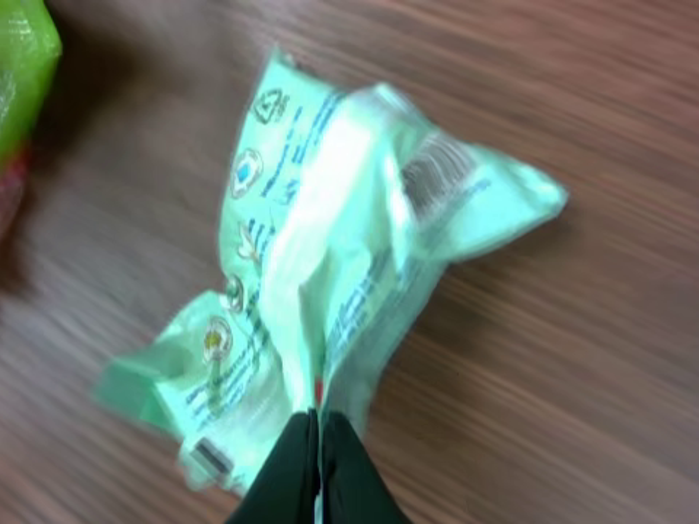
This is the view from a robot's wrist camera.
> how wide would u say the barcode at column 437, row 169 is
In inches, please.
0.5 in
> Give me the longest visible dimension of the barcode at column 437, row 169. In inches, please.
0.8 in
> In this picture, how far from the camera is the barcode at column 437, row 169? In inches, please.
4.5 in
